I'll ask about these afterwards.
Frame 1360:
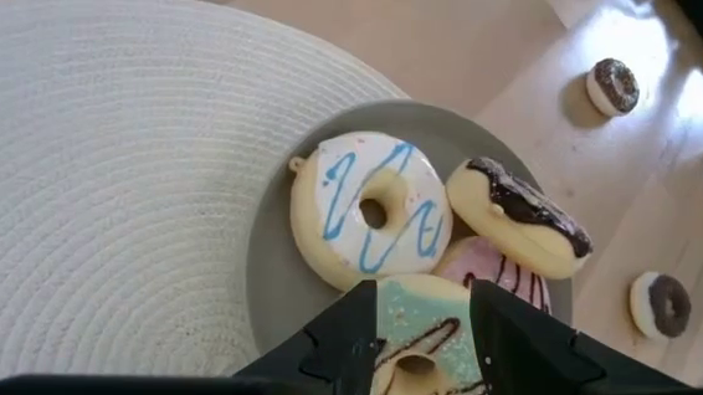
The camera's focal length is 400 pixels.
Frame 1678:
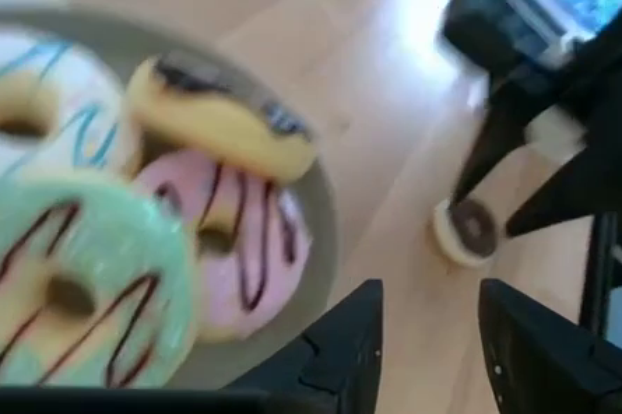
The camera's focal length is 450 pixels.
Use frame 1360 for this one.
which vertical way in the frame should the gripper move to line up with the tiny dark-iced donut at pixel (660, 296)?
down
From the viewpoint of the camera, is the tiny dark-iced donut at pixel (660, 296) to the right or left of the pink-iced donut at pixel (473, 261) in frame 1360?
right
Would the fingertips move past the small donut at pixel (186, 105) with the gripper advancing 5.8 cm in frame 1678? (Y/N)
N
